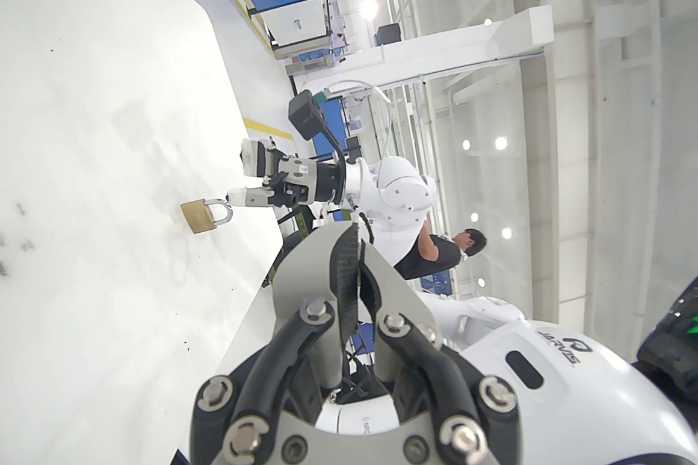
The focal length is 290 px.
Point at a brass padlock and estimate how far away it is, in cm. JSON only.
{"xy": [199, 217], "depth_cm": 39.8}
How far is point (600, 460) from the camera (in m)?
0.267
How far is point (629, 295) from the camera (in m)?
3.076
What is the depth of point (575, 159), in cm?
327.6
